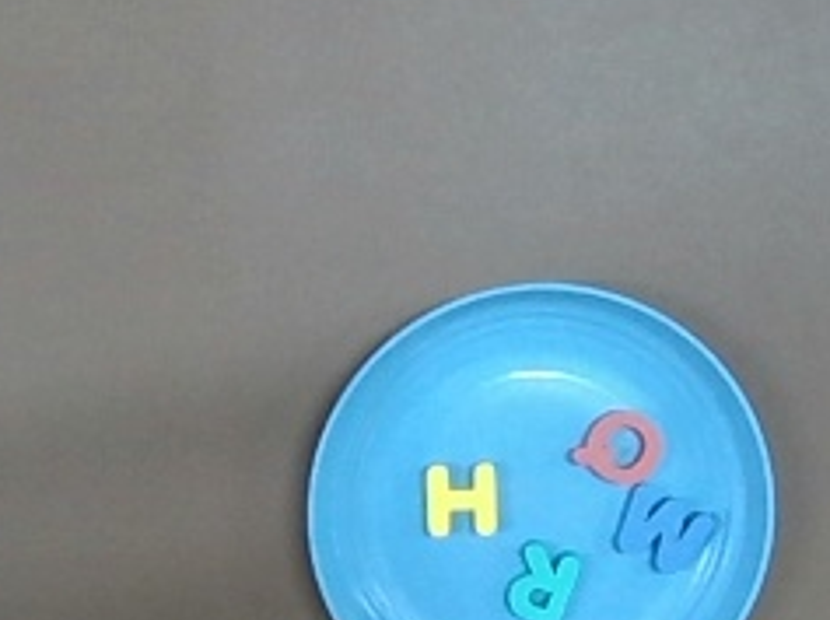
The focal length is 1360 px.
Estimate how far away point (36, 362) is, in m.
0.59
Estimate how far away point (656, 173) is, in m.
0.58
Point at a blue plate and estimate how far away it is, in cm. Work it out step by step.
Pixel: (541, 478)
Opposite edges: (309, 511), (772, 511)
Span in pixels = 772 - 309 = 463 px
Physical span ~ 19.6 cm
Depth = focal length * physical span / span in pixels = 1360 * 19.6 / 463 = 57.6 cm
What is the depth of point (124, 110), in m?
0.57
